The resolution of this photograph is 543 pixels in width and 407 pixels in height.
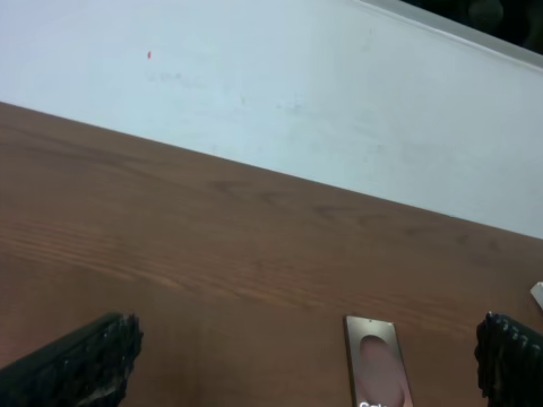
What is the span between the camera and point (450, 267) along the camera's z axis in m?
0.677

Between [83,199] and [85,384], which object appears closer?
[85,384]

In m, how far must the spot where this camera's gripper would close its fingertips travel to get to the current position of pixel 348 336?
0.430

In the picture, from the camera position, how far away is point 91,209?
566 millimetres

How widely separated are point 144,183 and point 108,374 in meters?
0.584

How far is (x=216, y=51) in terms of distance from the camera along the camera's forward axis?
657 mm

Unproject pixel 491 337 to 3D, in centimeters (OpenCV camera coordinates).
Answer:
(5.7, 3.5, 9.0)

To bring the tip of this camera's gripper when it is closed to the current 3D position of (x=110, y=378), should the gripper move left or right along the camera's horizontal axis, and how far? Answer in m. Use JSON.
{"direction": "left", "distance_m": 0.048}

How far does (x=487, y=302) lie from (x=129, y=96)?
755 millimetres

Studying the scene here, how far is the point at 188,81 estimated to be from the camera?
68.9 centimetres

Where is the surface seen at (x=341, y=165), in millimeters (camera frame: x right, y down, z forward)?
(149, -80, 771)

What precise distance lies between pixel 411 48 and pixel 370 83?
0.301ft

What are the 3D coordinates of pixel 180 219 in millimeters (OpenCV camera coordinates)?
(-141, 26, 595)

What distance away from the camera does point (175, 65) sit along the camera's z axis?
26.52 inches

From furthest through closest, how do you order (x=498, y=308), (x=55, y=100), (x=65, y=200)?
(x=55, y=100)
(x=498, y=308)
(x=65, y=200)

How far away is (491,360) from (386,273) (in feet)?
1.816

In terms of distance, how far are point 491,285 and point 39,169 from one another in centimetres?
81.4

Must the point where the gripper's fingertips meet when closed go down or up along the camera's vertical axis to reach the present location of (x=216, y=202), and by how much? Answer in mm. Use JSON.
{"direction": "up", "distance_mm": 35}

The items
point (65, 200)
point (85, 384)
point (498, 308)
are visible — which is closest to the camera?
point (85, 384)

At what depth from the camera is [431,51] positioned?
2.081ft

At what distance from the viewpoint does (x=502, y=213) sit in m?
0.825

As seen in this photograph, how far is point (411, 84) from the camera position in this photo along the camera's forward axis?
2.193 ft

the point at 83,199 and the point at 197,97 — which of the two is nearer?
the point at 83,199

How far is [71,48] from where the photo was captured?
66.7 centimetres

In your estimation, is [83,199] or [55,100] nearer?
[83,199]

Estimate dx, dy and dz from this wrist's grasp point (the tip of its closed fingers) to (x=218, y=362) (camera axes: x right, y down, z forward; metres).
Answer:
(-0.067, 0.146, 0.329)

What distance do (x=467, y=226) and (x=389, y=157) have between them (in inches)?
10.48
